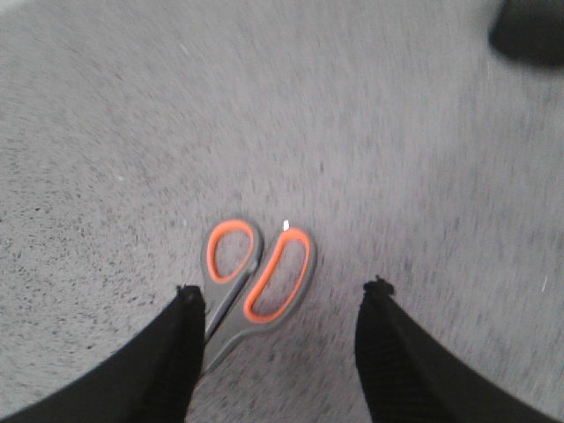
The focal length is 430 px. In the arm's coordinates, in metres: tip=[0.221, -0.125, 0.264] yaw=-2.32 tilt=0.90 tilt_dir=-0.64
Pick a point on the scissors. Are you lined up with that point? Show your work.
Scissors: at (232, 319)
Where the gripper would land if it went straight down: (308, 392)
Error right in the image ≈ -0.045 m
Error up in the image ≈ 0.038 m
Image right, in the arm's axes = (cos(yaw), sin(yaw)) = (cos(-2.32), sin(-2.32)) = (-0.681, -0.732)
Image up, in the arm's axes = (-sin(yaw), cos(yaw)) = (0.732, -0.681)
Move = error right * image right + error up * image up = -0.045 * (-0.681, -0.732) + 0.038 * (0.732, -0.681) = (0.058, 0.007) m
Goal = tip + move = (0.221, -0.125) + (0.058, 0.007) = (0.279, -0.118) m
Length of the move = sqrt(0.058^2 + 0.007^2) = 0.058 m
Lined up (within 0.02 m)? 0.058 >= 0.02, so no
